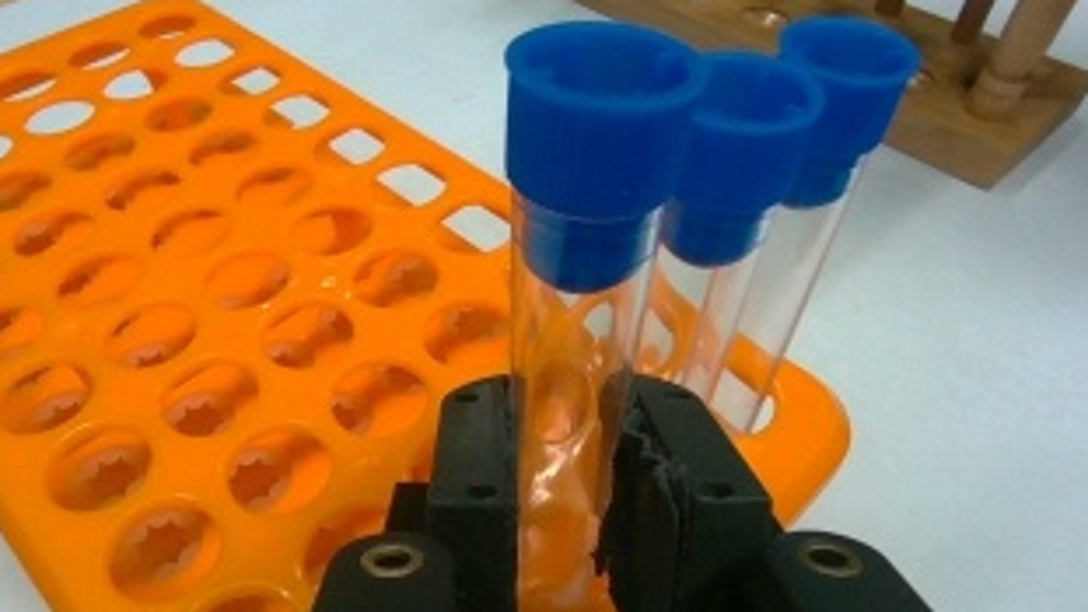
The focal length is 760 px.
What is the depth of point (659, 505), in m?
0.079
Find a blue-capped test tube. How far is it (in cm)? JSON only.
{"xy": [603, 75], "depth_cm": 5.8}
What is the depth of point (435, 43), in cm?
31.5
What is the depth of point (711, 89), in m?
0.081
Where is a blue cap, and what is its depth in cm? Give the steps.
Pixel: (757, 110)
Opposite edges: (717, 262), (771, 60)
Size in the image = √((771 − 717)² + (262 − 60)²) = 209 px
Actual size ≈ 2.2 cm
Distance from the camera = focal length × actual size ÷ size in the image = 760 × 2.2 ÷ 209 = 8.0 cm
